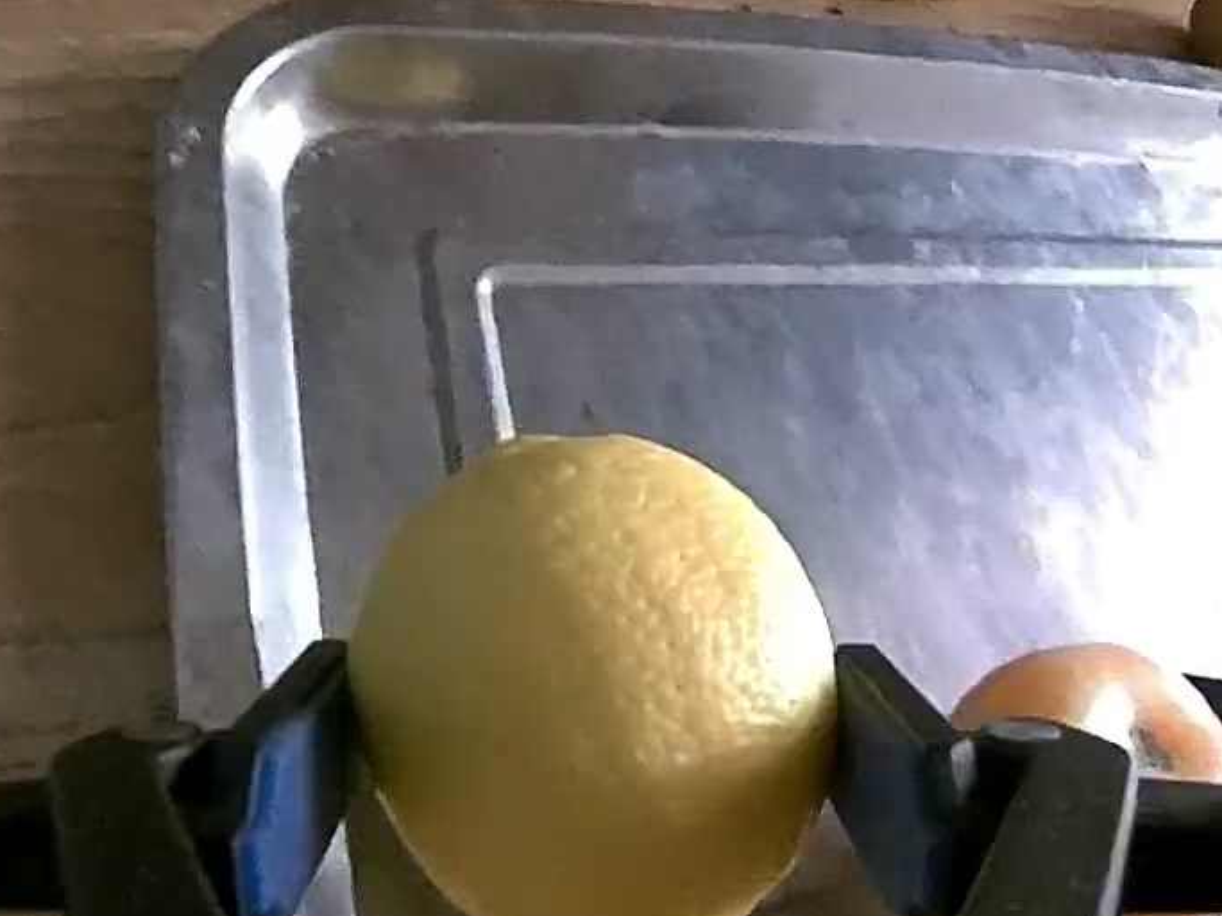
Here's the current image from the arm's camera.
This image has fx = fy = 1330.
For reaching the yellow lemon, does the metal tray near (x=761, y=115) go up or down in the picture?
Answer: down
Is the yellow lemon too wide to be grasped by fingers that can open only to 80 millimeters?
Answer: no
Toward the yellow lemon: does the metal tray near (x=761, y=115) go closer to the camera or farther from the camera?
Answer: closer
